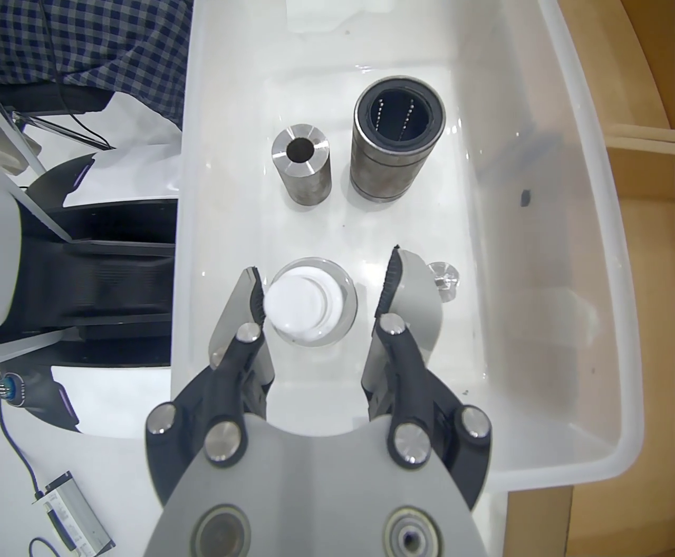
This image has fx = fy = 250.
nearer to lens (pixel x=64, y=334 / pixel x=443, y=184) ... pixel x=443, y=184
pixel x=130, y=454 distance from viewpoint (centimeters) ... 67.9
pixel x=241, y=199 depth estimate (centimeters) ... 19.7
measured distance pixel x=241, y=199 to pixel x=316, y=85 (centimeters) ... 12.3
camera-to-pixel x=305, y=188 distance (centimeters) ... 17.5
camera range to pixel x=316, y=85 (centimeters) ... 21.6
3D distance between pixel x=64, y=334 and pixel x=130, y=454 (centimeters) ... 42.6
